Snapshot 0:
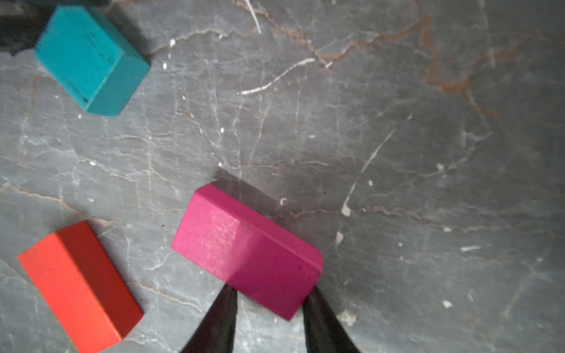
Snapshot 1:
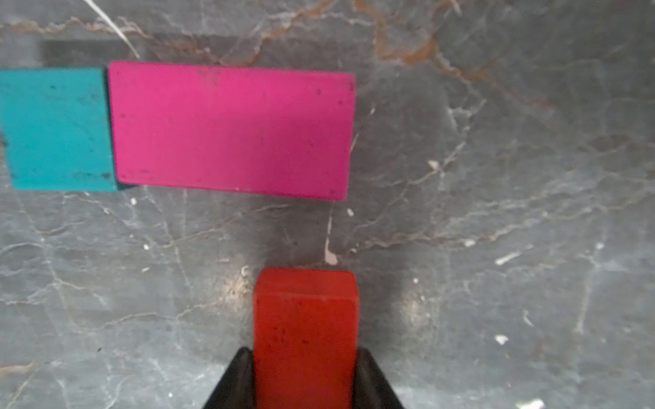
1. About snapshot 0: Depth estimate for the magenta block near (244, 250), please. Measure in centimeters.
8.1 cm
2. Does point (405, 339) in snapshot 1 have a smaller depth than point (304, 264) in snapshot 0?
No
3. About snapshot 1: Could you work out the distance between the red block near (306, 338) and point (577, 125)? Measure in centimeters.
9.2 cm
